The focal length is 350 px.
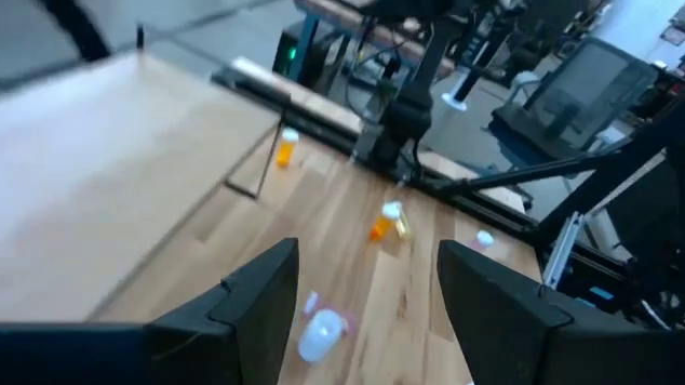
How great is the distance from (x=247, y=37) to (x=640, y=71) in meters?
2.751

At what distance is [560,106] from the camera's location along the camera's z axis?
212.6 cm

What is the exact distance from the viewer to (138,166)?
0.990 ft

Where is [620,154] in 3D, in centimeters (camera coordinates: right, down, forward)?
(45.3, -6.2, 56.2)

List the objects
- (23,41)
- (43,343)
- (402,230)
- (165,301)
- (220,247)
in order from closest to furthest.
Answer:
(43,343)
(165,301)
(220,247)
(402,230)
(23,41)

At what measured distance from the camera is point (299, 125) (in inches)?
27.66

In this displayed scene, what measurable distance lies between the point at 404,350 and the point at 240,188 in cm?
32.5

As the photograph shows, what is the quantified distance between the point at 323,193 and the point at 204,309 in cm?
53.4

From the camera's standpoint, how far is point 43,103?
0.316m

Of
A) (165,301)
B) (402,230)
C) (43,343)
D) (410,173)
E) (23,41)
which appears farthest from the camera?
(23,41)

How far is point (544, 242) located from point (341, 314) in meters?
0.476

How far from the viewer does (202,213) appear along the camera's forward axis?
0.475 metres

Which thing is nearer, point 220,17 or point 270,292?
point 270,292

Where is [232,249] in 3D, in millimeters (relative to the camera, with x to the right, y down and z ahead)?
(-141, 73, 450)

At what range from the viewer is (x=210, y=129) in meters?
0.373

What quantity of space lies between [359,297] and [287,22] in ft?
11.727

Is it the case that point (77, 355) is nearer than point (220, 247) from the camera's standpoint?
Yes

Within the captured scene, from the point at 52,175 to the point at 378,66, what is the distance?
2612 millimetres

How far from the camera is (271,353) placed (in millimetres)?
78

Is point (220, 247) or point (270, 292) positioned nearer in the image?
point (270, 292)

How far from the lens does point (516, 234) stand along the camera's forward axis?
2.306ft

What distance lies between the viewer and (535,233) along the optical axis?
0.693 metres

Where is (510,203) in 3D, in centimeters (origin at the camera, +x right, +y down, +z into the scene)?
(37.8, 2.6, 78.3)
